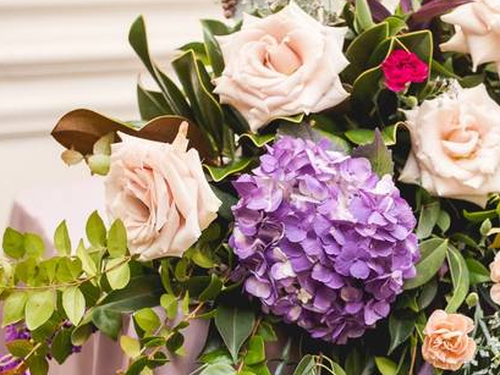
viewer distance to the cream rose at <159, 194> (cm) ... 92.1
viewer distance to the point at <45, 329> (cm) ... 100.1
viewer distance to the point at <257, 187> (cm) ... 95.9
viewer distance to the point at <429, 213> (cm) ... 105.1
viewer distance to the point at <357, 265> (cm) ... 94.5
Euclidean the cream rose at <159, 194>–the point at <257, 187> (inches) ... 3.1
